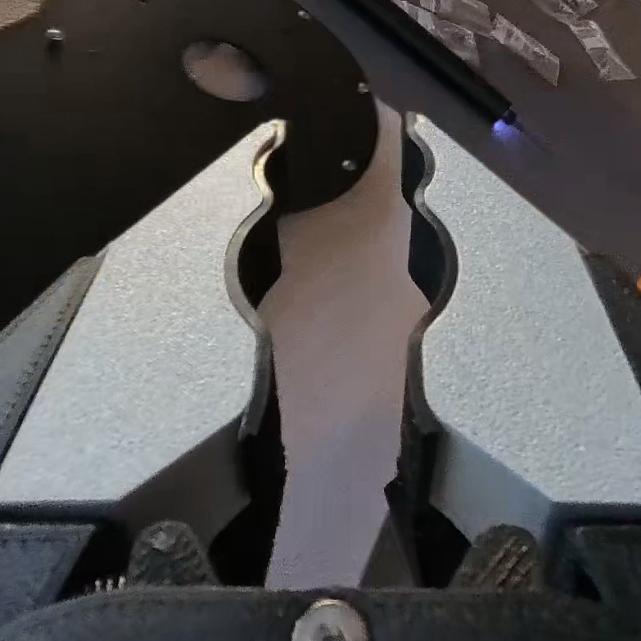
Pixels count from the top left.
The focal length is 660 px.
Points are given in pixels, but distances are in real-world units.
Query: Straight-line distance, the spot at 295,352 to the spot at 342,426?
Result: ~31 mm
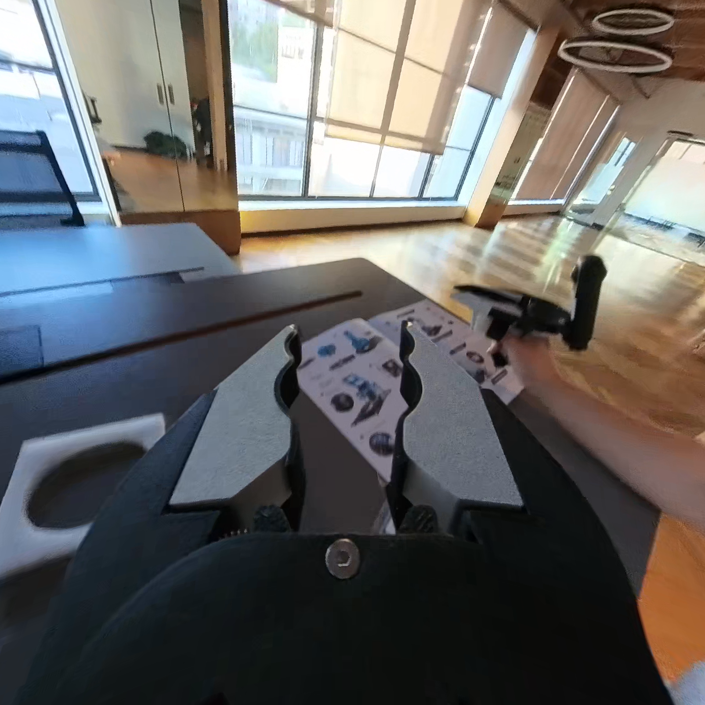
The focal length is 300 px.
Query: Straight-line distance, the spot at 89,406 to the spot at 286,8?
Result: ~3882 mm
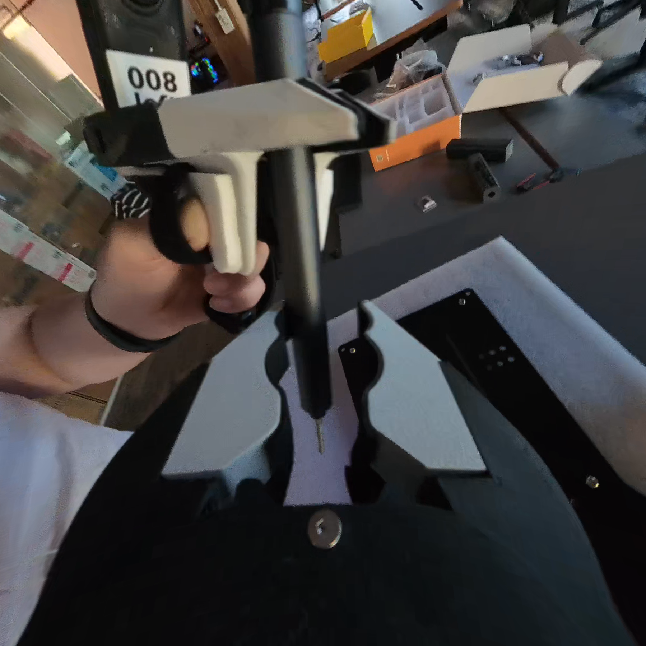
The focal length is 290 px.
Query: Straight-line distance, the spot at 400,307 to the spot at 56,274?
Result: ~2698 mm
